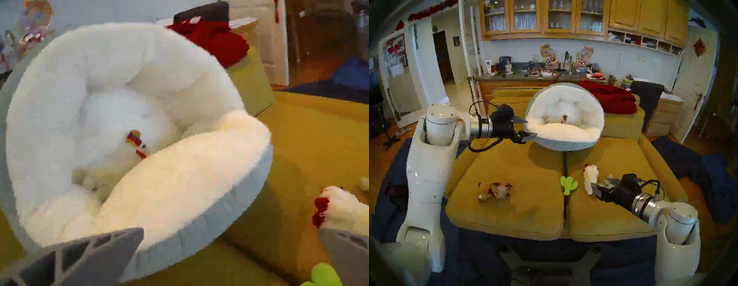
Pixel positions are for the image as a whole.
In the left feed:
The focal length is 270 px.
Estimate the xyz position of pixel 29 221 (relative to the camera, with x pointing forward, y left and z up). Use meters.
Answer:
(0.320, 0.187, -0.091)

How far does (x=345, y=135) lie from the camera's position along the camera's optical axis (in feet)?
2.178

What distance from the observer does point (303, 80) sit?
108.48 inches

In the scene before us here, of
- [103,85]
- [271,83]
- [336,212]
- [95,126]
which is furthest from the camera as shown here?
[271,83]

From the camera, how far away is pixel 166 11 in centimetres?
242.9

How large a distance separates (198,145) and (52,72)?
236mm

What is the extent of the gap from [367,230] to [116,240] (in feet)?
1.392

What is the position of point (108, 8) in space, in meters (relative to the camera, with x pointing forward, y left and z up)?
(2.083, 0.593, 1.028)

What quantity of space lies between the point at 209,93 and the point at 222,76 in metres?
0.051

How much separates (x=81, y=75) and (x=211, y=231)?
1.024 ft

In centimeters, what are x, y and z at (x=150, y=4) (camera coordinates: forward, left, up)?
(230.2, 31.0, 117.9)

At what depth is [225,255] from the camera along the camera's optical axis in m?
0.475

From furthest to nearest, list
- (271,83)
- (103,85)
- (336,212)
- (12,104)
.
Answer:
(271,83) > (103,85) > (336,212) > (12,104)

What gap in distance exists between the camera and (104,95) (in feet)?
1.824

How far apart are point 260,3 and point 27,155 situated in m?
2.682

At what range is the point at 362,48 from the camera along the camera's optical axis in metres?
3.165

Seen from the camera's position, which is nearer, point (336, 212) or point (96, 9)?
point (336, 212)

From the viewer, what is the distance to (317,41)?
3.526 metres

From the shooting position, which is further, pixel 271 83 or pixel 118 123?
pixel 271 83

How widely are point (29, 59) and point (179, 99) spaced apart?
1.088 feet

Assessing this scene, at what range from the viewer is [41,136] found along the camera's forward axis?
36.6 cm

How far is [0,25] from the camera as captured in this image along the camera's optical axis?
1.637 m

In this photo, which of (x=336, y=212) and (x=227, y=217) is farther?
(x=336, y=212)
